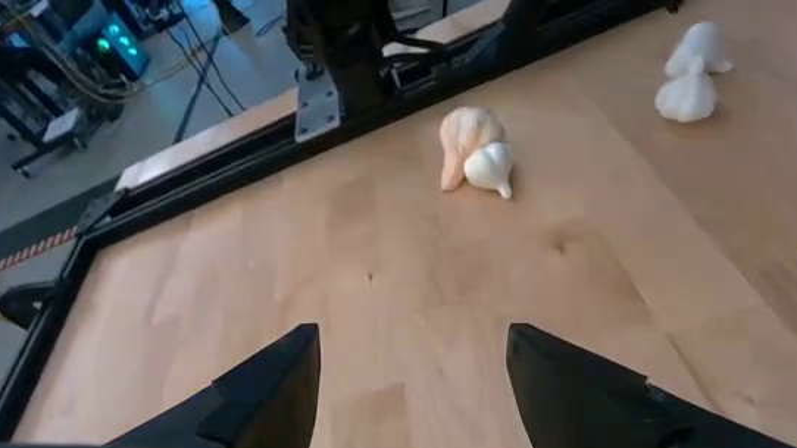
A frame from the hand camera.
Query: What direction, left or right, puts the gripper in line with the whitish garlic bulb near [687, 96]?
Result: right
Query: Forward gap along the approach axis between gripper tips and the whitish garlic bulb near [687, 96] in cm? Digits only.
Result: 23.2
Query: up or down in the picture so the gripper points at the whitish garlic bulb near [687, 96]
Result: up
